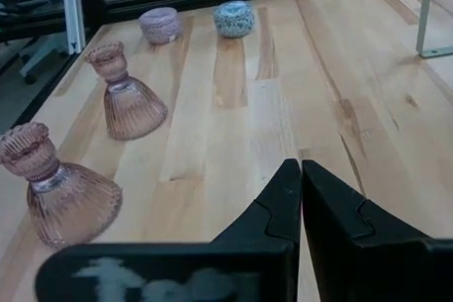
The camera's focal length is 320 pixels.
How far should the jaws open to grab the small grey cup at (233, 18)?
A: 6.1 cm
B: 3.1 cm
C: 4.3 cm
A
Depth to the small grey cup at (233, 18), please.
A: 47.5 cm
B: 27.8 cm
C: 16.3 cm
A
What depth does the camera see the pale patterned holder at (73, 197) at?
A: 13.0 cm
B: 6.8 cm
C: 48.0 cm
D: 25.0 cm
D
